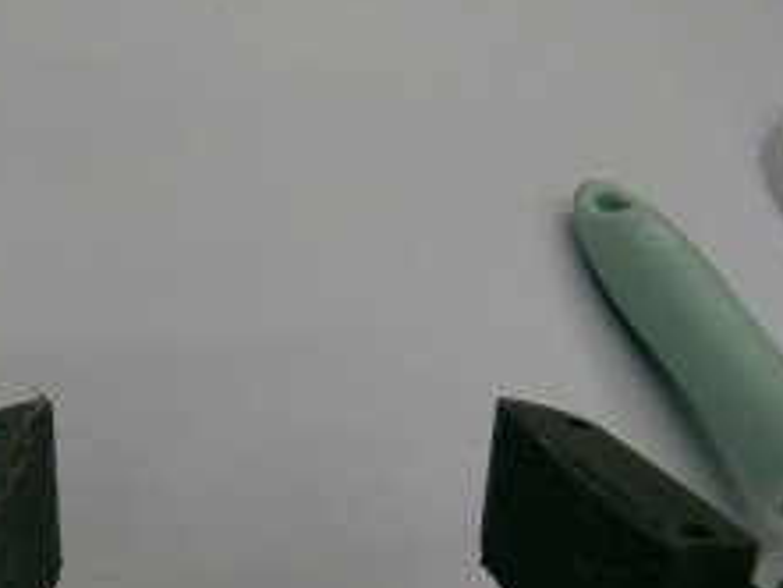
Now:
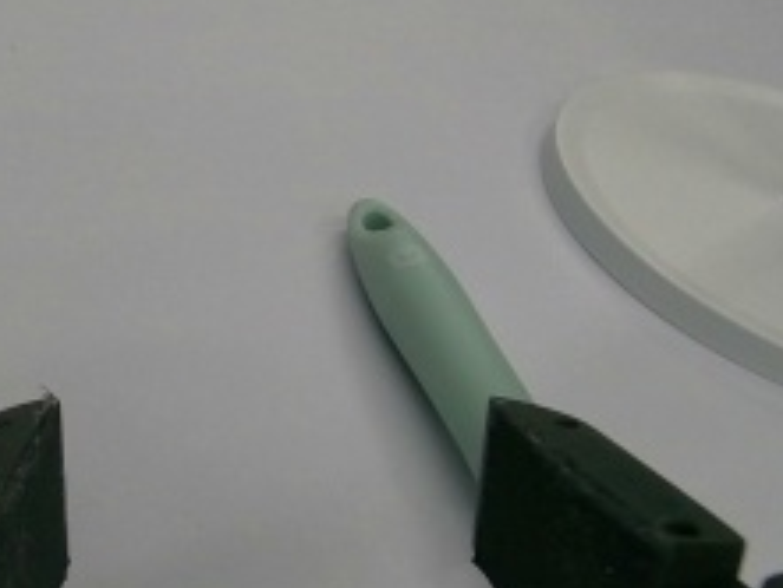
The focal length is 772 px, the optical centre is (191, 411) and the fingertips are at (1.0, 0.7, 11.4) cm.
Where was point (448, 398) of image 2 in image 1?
[694, 377]
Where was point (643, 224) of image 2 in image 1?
out of view
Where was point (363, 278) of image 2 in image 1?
[592, 258]
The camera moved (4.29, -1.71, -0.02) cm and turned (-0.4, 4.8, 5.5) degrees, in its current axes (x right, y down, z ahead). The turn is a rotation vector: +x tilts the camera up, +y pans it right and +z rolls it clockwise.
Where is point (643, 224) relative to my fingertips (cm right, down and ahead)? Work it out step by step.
Match in image 1: out of view, so can't triangulate
Estimated depth ≈ 27.5 cm
Right of the camera = (x - centre x) * depth / focal length = (643 - 191) * 27.5 / 772 = 16.1 cm
Down from the camera = (y - centre y) * depth / focal length = (224 - 411) * 27.5 / 772 = -6.7 cm
Offset = (right, down, depth) - fingertips = (16.1, -6.7, 27.5) - (1.0, 0.7, 11.4) = (15.1, -7.4, 16.1) cm
Between the fingers? no
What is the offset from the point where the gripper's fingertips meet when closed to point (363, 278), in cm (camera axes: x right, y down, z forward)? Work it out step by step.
Match in image 1: (592, 258)
Lens distortion: small
With the camera's turn undone = (592, 258) rotated by (0.4, -4.8, -5.5) degrees = (498, 225)
Parallax in x = 498 - 363 = 135 px
Pixels from centre = 498 - 191 = 307 px
Depth = (focal length * move right - pixels from centre * move ahead) / parallax = (772 * 4.29 - 307 * (-0.02)) / 135 = (3311.88 - (-6.14)) / 135 = 3318.02 / 135 = 24.6 cm
Right of the camera = (x - centre x) * depth / focal length = (363 - 191) * 24.6 / 772 = 5.5 cm
Down from the camera = (y - centre y) * depth / focal length = (278 - 411) * 24.6 / 772 = -4.2 cm
Offset = (right, down, depth) - fingertips = (5.5, -4.2, 24.6) - (1.0, 0.7, 11.4) = (4.5, -4.9, 13.2) cm
Between the fingers? no
